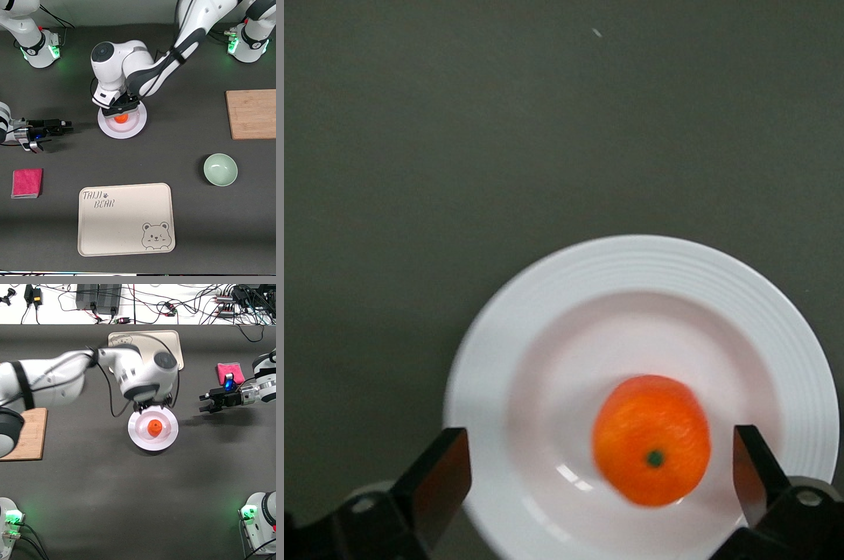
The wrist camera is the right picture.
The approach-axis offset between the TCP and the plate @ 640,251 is 9.5 cm.
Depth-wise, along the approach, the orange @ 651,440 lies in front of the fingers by 6.3 cm.
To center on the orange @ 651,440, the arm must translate right.
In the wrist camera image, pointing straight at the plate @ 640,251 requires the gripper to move up.
